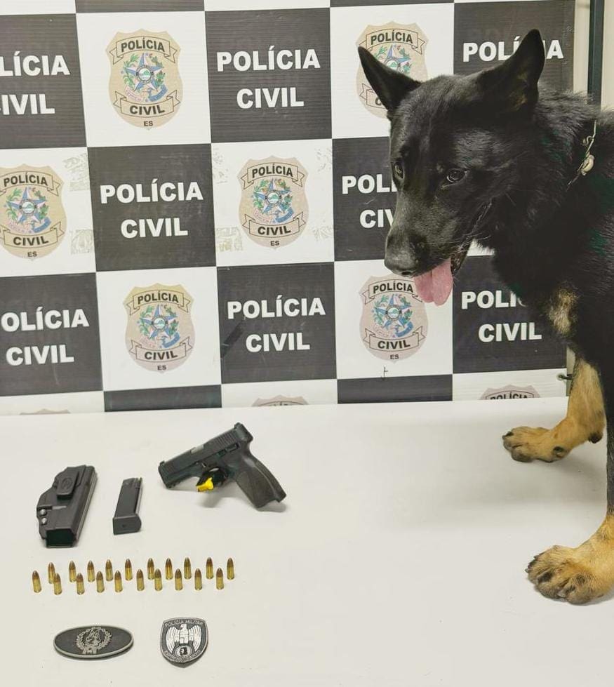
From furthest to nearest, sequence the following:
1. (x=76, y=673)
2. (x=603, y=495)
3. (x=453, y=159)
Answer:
(x=603, y=495), (x=453, y=159), (x=76, y=673)

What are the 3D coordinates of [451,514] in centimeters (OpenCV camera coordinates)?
(25, 29, 115)

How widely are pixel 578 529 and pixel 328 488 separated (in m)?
0.43

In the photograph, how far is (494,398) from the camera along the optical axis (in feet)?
5.63

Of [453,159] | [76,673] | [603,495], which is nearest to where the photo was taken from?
[76,673]

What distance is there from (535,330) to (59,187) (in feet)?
3.91

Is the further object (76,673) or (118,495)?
(118,495)

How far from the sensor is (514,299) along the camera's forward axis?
5.43ft

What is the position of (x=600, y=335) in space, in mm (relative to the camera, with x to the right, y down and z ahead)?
(435, -12, 1003)

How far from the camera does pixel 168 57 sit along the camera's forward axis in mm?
1520

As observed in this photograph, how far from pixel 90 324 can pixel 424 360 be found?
828 mm

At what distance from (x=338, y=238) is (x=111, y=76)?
631mm

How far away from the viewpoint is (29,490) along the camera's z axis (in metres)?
1.26

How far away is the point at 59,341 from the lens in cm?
165

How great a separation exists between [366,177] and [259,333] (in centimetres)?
45

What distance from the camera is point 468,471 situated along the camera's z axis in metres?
1.31

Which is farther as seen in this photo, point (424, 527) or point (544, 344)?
point (544, 344)

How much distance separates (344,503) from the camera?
1195mm

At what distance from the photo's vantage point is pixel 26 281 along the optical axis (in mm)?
1617

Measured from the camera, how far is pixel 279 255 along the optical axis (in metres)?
1.63

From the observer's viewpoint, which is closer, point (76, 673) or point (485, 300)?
point (76, 673)

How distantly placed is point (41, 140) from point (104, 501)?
0.85 m

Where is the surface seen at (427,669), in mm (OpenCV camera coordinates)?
(143, 386, 801)
